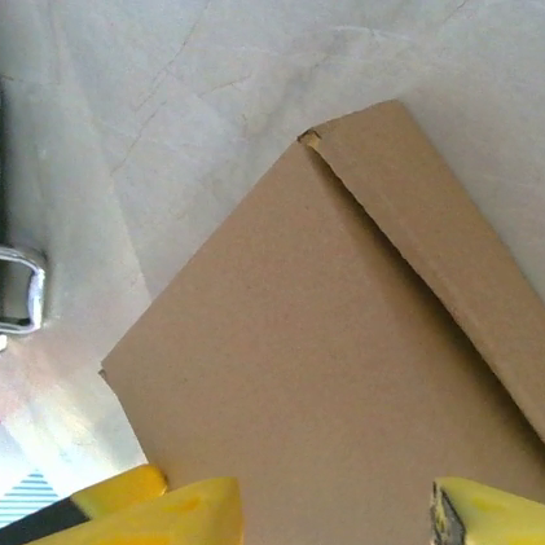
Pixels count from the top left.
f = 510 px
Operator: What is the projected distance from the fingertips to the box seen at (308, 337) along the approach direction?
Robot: Something like 57 mm.
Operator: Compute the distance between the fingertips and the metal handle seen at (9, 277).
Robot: Roughly 372 mm.
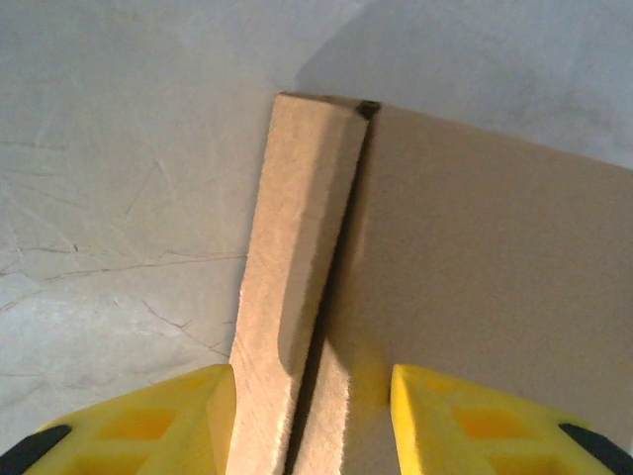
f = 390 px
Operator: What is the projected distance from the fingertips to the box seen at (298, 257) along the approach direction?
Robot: Something like 14 mm.
